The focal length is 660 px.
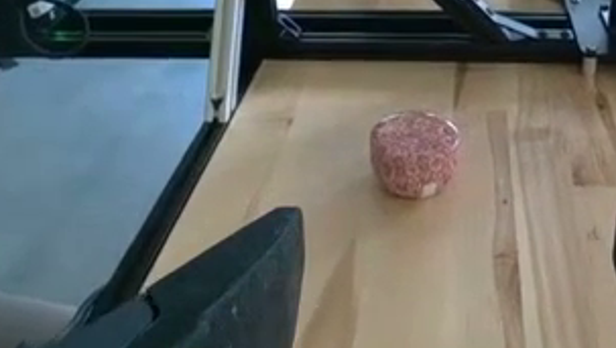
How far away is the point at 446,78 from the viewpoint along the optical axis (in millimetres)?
582

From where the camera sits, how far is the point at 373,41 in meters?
0.618

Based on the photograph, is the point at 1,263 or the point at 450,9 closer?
the point at 450,9

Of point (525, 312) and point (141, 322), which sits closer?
point (141, 322)

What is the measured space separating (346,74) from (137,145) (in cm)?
161.7

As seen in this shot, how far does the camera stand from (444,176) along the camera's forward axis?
1.461 feet

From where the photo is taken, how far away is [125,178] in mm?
1996

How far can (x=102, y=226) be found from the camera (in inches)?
72.06

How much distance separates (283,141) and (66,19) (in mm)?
313

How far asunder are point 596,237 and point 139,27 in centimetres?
49.6

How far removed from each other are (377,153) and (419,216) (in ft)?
0.170

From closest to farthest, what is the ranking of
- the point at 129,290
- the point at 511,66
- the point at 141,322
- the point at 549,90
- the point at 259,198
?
the point at 141,322, the point at 129,290, the point at 259,198, the point at 549,90, the point at 511,66

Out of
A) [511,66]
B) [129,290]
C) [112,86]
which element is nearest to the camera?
[129,290]

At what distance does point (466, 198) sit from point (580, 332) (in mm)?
128

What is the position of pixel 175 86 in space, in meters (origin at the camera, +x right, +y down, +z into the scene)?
(-0.455, -0.314, 2.411)

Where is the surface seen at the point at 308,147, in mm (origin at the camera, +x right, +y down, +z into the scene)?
(2, -21, 524)

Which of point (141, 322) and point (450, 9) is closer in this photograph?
point (141, 322)

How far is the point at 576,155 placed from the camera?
475mm

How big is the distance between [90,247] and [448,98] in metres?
1.400

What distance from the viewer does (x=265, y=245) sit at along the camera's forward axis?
91mm

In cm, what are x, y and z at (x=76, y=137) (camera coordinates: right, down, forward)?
(-71.7, -12.2, 220.6)

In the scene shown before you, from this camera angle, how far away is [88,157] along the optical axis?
2.109 m

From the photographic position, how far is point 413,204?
0.455 meters
